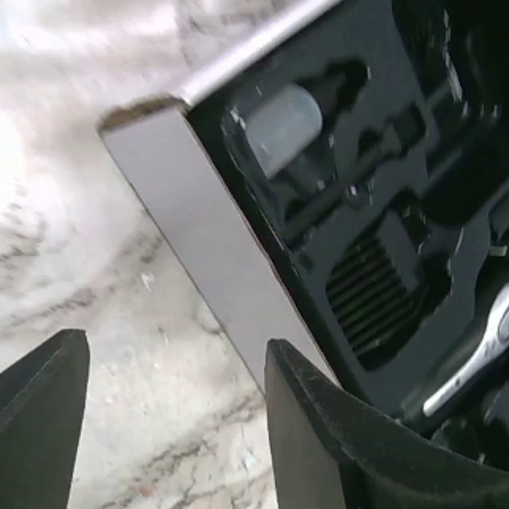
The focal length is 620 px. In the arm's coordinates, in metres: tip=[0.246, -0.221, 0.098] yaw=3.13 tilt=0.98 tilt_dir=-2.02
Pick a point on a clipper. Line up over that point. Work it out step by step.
Clipper: at (484, 342)
Going straight down, the gripper lands at: (52, 323)
Error right in the image ≈ 0.180 m
Error up in the image ≈ -0.014 m
Image right, in the arm's axes = (cos(yaw), sin(yaw)) = (cos(3.13), sin(3.13)) = (-1.000, 0.012)
Image up, in the arm's axes = (-sin(yaw), cos(yaw)) = (-0.012, -1.000)
Move = error right · image right + error up · image up = 0.180 · (-1.000, 0.012) + (-0.014) · (-0.012, -1.000) = (-0.180, 0.016) m
Goal = tip + move = (0.246, -0.221) + (-0.180, 0.016) = (0.066, -0.205) m
Length of the move = √((-0.180)² + 0.016²) = 0.181 m
Lined up before moving (within 0.02 m)? 0.181 ≥ 0.02, so no
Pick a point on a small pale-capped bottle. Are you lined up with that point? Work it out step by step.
Small pale-capped bottle: at (285, 127)
Going straight down, the gripper lands at: (52, 323)
Error right in the image ≈ 0.062 m
Error up in the image ≈ 0.067 m
Image right, in the arm's axes = (cos(yaw), sin(yaw)) = (cos(3.13), sin(3.13)) = (-1.000, 0.012)
Image up, in the arm's axes = (-sin(yaw), cos(yaw)) = (-0.012, -1.000)
Move = error right · image right + error up · image up = 0.062 · (-1.000, 0.012) + 0.067 · (-0.012, -1.000) = (-0.063, -0.066) m
Goal = tip + move = (0.246, -0.221) + (-0.063, -0.066) = (0.183, -0.287) m
Length of the move = √((-0.063)² + (-0.066)²) = 0.091 m
Lined up (within 0.02 m)? 0.091 ≥ 0.02, so no
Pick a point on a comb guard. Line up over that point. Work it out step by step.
Comb guard: at (367, 294)
Going straight down, the gripper lands at: (52, 323)
Error right in the image ≈ 0.106 m
Error up in the image ≈ 0.009 m
Image right, in the arm's axes = (cos(yaw), sin(yaw)) = (cos(3.13), sin(3.13)) = (-1.000, 0.012)
Image up, in the arm's axes = (-sin(yaw), cos(yaw)) = (-0.012, -1.000)
Move = error right · image right + error up · image up = 0.106 · (-1.000, 0.012) + 0.009 · (-0.012, -1.000) = (-0.106, -0.008) m
Goal = tip + move = (0.246, -0.221) + (-0.106, -0.008) = (0.140, -0.229) m
Length of the move = √((-0.106)² + (-0.008)²) = 0.106 m
Lined up before moving (within 0.02 m)? 0.106 ≥ 0.02, so no
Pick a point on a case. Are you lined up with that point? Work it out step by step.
Case: at (193, 236)
Going straight down, the gripper lands at: (52, 323)
Error right in the image ≈ 0.046 m
Error up in the image ≈ 0.032 m
Image right, in the arm's axes = (cos(yaw), sin(yaw)) = (cos(3.13), sin(3.13)) = (-1.000, 0.012)
Image up, in the arm's axes = (-sin(yaw), cos(yaw)) = (-0.012, -1.000)
Move = error right · image right + error up · image up = 0.046 · (-1.000, 0.012) + 0.032 · (-0.012, -1.000) = (-0.046, -0.031) m
Goal = tip + move = (0.246, -0.221) + (-0.046, -0.031) = (0.200, -0.252) m
Length of the move = √((-0.046)² + (-0.031)²) = 0.055 m
Lined up (within 0.02 m)? 0.055 ≥ 0.02, so no
